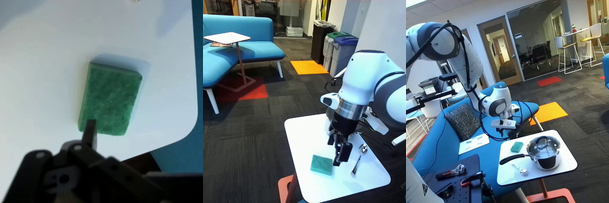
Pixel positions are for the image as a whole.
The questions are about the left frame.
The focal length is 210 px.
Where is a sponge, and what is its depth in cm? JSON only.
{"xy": [111, 100], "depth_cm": 24.7}
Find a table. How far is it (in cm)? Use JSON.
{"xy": [14, 114], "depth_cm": 25.1}
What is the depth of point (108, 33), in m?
0.231
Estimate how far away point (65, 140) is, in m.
0.279
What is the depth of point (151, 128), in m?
0.299
